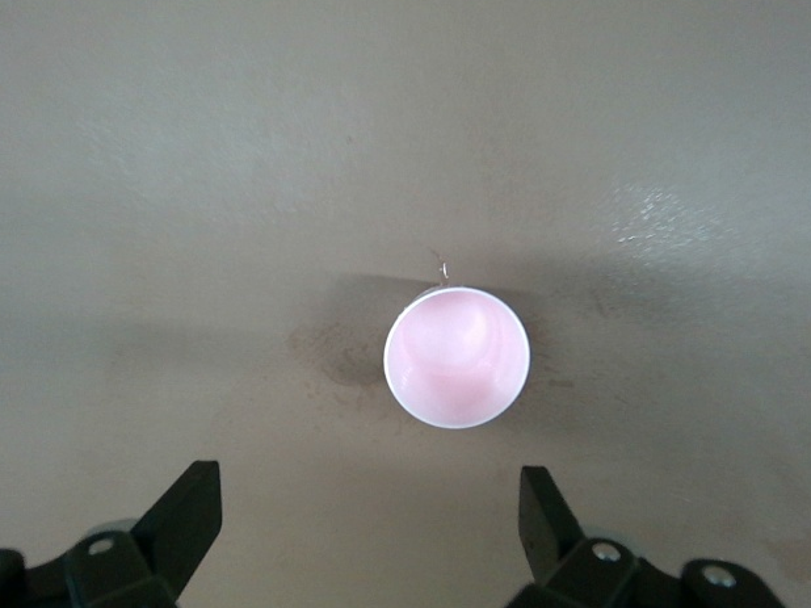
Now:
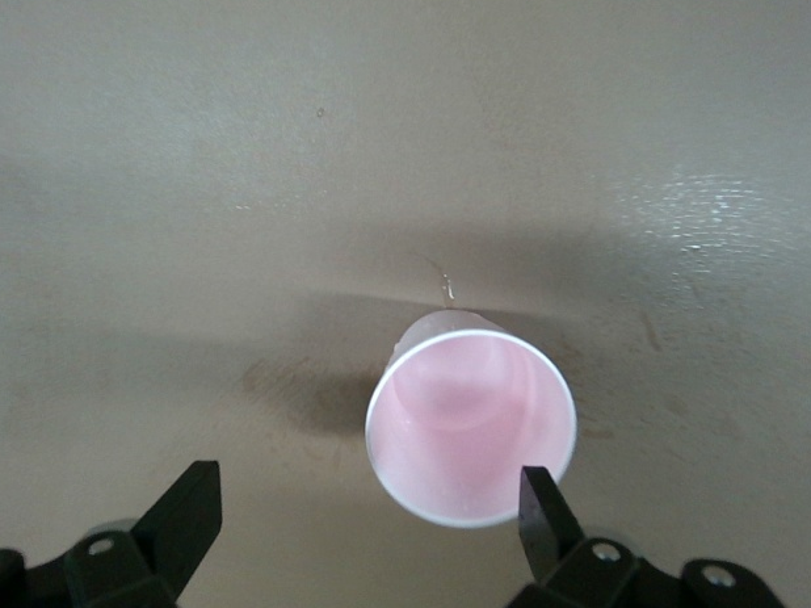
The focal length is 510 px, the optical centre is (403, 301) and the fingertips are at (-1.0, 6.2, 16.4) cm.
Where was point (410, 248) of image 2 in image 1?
[415, 239]
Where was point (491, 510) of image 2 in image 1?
[473, 419]
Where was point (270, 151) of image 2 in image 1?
[312, 168]
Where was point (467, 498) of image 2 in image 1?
[456, 413]
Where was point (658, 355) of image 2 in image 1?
[605, 321]
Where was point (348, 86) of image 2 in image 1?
[369, 119]
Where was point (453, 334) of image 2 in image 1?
[445, 290]
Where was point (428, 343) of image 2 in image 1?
[426, 297]
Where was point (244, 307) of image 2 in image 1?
[290, 285]
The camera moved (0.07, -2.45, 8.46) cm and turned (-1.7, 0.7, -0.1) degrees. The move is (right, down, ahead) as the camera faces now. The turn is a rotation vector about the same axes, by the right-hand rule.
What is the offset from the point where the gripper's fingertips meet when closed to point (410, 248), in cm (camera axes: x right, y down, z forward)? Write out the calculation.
In image 1: (415, 239)
Lens distortion: small
Without the rotation = (415, 239) rotated by (1.7, -0.7, 0.1) degrees = (409, 224)
Parallax in y = 224 - 248 = -24 px
Pixels from centre = 224 - 301 = -77 px
Depth = (focal length * move down - pixels from centre * move ahead) / parallax = (510 * (-2.45) - (-77) * 8.46) / (-24) = (-1249.5 - (-651.42)) / (-24) = -598.08 / (-24) = 24.9 cm
Right of the camera = (x - centre x) * depth / focal length = (410 - 403) * 24.9 / 510 = 0.3 cm
Down from the camera = (y - centre y) * depth / focal length = (248 - 301) * 24.9 / 510 = -2.6 cm
From the fingertips = (right, down, depth) - fingertips = (0.3, -2.6, 24.9) - (-1.0, 6.2, 16.4) = (1.3, -8.8, 8.5) cm
Is that point where the fingertips would close? no
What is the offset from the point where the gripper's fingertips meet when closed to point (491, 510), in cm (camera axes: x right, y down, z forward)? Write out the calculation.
In image 1: (473, 419)
Lens distortion: small
Without the rotation = (473, 419) rotated by (1.7, -0.7, 0.1) degrees = (466, 403)
Parallax in y = 403 - 510 = -107 px
Pixels from centre = 403 - 301 = 102 px
Depth = (focal length * move down - pixels from centre * move ahead) / parallax = (510 * (-2.45) - 102 * 8.46) / (-107) = (-1249.5 - 862.92) / (-107) = -2112.42 / (-107) = 19.7 cm
Right of the camera = (x - centre x) * depth / focal length = (491 - 403) * 19.7 / 510 = 3.4 cm
Down from the camera = (y - centre y) * depth / focal length = (510 - 301) * 19.7 / 510 = 8.1 cm
From the fingertips = (right, down, depth) - fingertips = (3.4, 8.1, 19.7) - (-1.0, 6.2, 16.4) = (4.4, 1.9, 3.3) cm
Is that point where the fingertips would close? no
